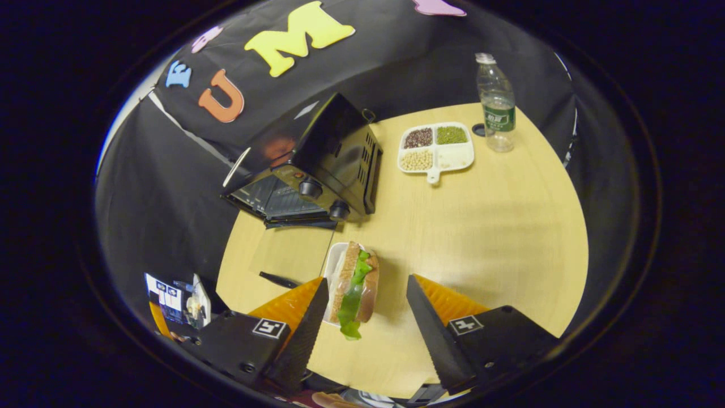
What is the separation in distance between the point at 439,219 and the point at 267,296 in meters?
0.46

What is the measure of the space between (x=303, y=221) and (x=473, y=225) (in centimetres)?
33.9

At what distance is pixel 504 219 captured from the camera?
214 millimetres

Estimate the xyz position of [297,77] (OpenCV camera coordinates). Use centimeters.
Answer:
(-22.9, -50.6, 44.0)

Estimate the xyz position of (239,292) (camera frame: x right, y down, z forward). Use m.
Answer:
(-0.445, 0.341, 0.473)

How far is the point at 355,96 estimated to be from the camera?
0.50m

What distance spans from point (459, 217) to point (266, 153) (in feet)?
1.13

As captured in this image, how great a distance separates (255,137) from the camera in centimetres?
72.9

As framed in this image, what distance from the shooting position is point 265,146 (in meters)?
0.32

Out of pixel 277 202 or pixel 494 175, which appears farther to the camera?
pixel 277 202

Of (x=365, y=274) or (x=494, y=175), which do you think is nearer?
(x=365, y=274)

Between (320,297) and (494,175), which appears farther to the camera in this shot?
(494,175)

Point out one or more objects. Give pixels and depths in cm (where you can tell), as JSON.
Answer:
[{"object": "water bottle", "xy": [495, 107]}, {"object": "sandwich", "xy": [354, 280], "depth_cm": 16.5}, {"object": "small white plate", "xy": [333, 263]}, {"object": "oven", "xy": [317, 164], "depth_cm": 23.4}]

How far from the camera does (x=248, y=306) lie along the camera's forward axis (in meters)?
0.41

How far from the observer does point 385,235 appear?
0.31 meters

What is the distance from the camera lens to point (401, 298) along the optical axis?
235 millimetres

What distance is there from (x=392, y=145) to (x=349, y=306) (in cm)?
39.9

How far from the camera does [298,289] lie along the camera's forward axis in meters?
0.12
